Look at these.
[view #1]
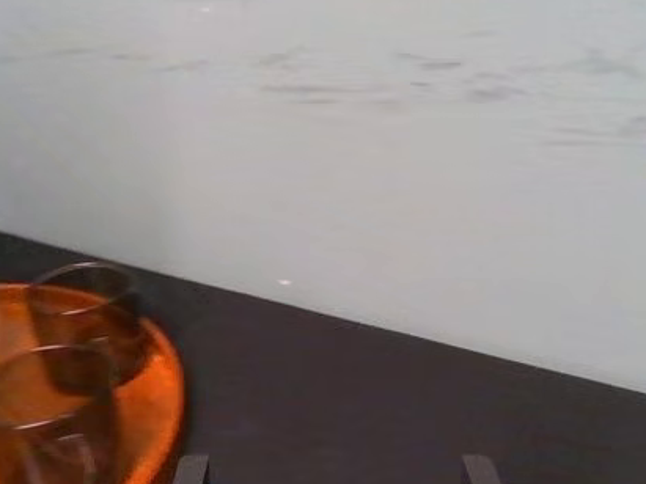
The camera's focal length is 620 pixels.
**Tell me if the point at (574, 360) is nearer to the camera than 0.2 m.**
no

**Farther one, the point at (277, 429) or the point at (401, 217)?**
the point at (401, 217)

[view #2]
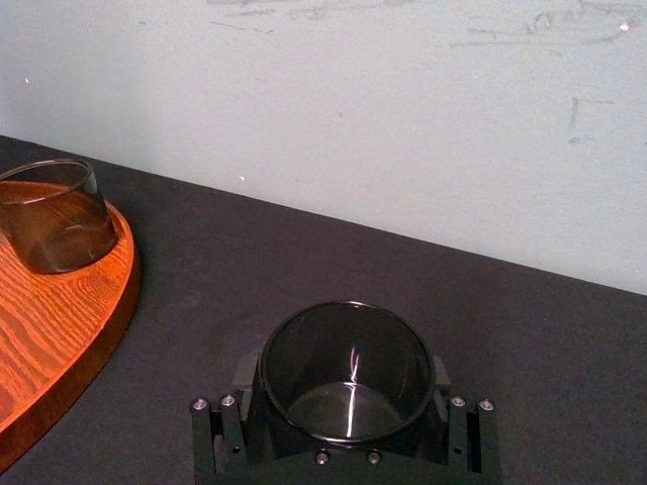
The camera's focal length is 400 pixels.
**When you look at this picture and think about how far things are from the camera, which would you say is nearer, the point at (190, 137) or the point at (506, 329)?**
the point at (506, 329)

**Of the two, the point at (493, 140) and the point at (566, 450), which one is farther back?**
the point at (493, 140)

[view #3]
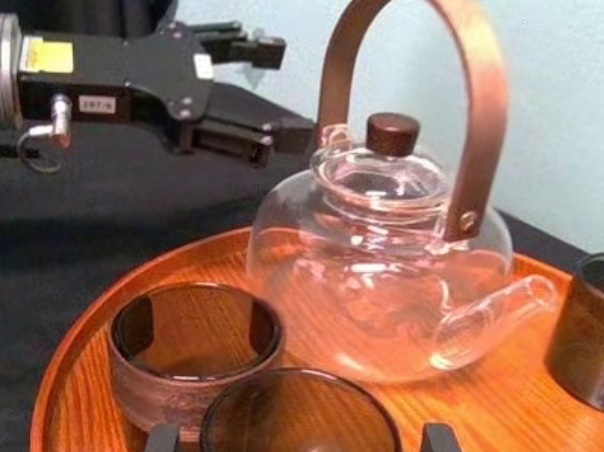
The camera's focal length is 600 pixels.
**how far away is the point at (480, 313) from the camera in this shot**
about 0.267 m

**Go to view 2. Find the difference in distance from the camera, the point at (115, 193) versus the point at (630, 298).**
about 0.135 m

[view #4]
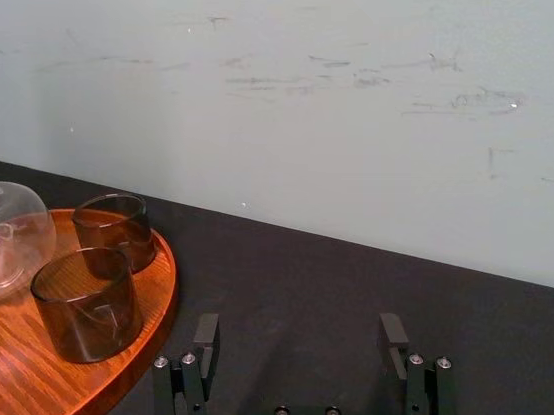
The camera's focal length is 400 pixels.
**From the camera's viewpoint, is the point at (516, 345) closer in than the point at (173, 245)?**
yes

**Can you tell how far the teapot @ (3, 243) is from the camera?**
about 0.332 m

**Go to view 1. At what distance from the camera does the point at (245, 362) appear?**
about 0.414 m

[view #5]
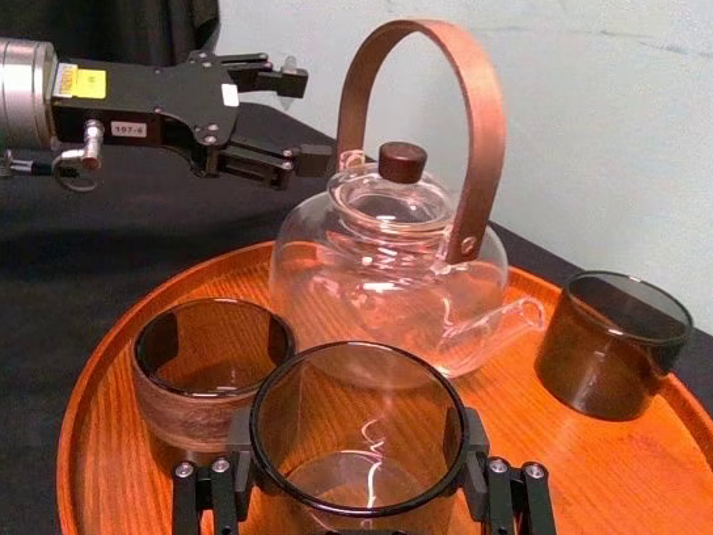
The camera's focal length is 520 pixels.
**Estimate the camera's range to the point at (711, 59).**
about 0.358 m

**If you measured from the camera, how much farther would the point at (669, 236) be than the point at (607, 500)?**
about 0.158 m

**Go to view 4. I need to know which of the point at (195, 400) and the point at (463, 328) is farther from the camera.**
the point at (463, 328)

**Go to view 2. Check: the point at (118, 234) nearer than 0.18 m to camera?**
no

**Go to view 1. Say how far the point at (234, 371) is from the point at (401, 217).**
about 0.152 m

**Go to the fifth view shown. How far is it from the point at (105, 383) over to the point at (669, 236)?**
about 0.410 m

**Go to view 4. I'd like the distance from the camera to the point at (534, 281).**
about 0.363 m

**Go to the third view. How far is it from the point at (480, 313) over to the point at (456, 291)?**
about 0.017 m

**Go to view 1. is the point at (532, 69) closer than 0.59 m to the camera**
yes

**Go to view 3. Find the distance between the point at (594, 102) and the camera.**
about 0.455 m

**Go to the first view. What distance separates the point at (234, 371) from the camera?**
about 0.404 m

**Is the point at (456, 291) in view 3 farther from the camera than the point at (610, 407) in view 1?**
no

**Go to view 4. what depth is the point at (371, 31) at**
about 0.342 m

